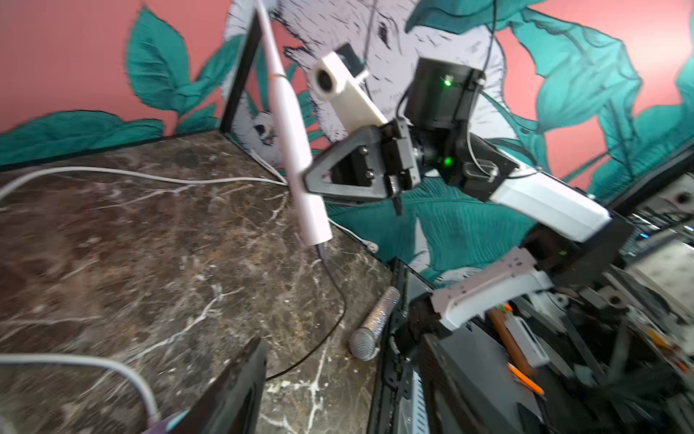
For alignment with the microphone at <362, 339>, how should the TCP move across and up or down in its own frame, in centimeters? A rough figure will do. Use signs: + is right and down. (4, 35)
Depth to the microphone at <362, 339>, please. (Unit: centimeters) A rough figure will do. 49
